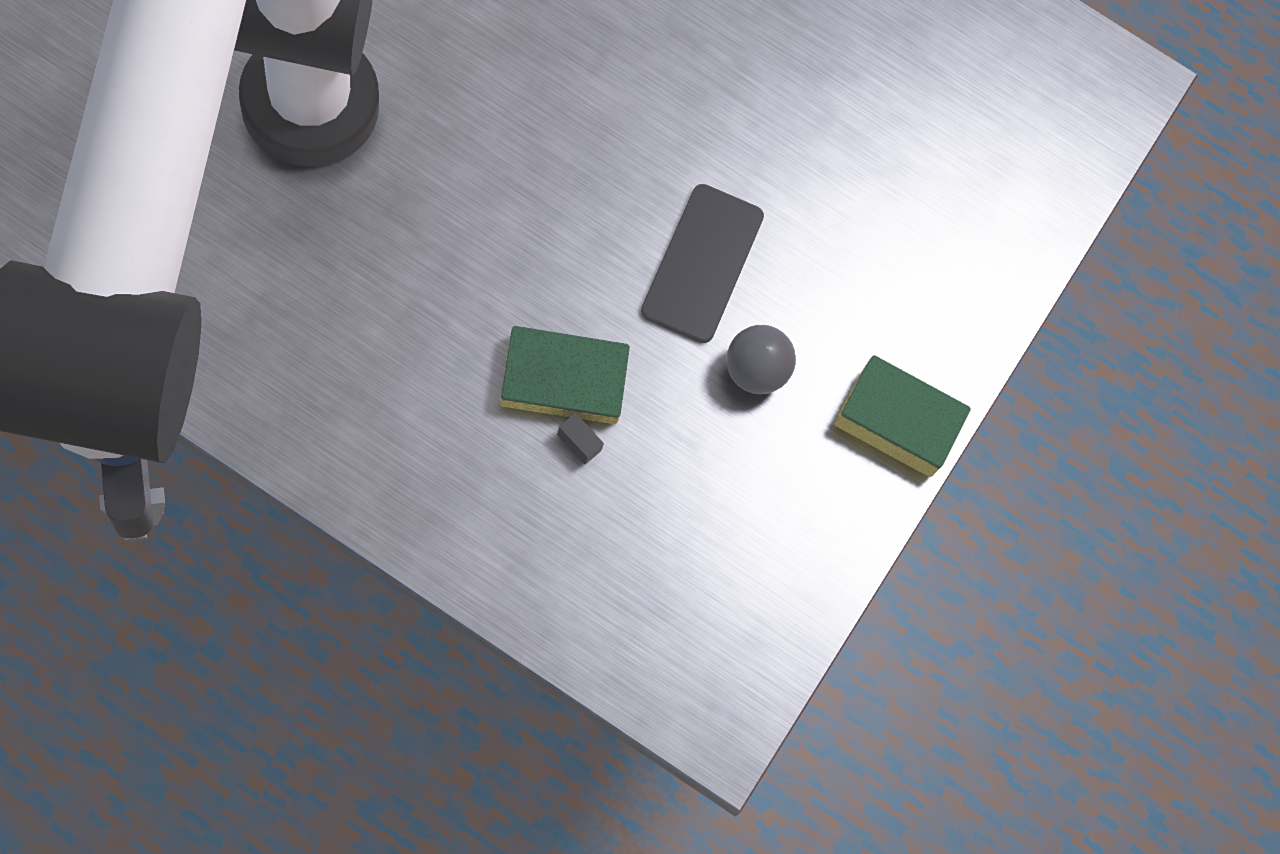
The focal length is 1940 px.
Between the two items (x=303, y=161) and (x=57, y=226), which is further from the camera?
(x=303, y=161)

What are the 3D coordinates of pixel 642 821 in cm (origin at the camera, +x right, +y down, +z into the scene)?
(0.3, 52.0, 255.9)

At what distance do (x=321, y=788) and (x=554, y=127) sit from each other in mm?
1020

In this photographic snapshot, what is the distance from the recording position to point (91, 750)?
98.44 inches

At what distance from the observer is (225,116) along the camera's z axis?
74.67 inches

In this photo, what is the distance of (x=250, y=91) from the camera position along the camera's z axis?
6.134ft

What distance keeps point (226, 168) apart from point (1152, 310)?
1.533 meters

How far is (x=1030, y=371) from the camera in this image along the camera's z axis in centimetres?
282.4

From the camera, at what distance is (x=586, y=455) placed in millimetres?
1811

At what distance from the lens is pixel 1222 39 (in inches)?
119.55

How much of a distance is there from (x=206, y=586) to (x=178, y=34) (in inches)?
59.34

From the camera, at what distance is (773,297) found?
191.0cm

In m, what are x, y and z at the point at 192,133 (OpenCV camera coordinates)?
(-0.272, -0.178, 1.179)

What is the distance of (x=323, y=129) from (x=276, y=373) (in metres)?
0.243

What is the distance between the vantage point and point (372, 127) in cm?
189.8

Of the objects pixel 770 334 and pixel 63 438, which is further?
pixel 770 334

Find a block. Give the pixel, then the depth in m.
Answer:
(580, 438), 1.815 m

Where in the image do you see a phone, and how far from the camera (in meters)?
(702, 263), 1.903 meters

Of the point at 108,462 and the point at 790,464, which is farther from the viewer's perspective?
the point at 790,464
